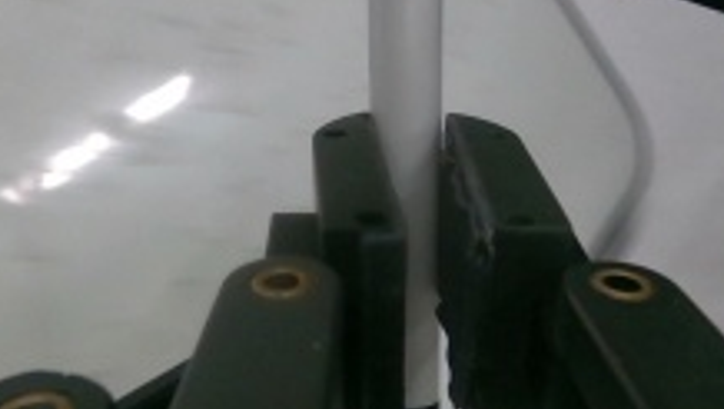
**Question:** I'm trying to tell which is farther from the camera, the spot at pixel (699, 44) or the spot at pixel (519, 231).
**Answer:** The spot at pixel (699, 44)

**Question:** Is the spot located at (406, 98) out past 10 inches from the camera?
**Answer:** No

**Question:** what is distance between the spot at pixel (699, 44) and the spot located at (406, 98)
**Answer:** 15.9 inches

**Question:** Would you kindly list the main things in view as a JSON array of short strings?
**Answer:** ["black gripper", "pale upright rod", "thin grey curved strip", "shiny pale surface"]

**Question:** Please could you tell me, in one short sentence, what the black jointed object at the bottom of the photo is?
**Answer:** It is a gripper with two jaws.

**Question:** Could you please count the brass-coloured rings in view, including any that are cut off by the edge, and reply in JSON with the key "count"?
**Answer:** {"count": 3}

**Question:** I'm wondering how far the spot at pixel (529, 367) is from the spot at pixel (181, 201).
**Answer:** 4.9 inches

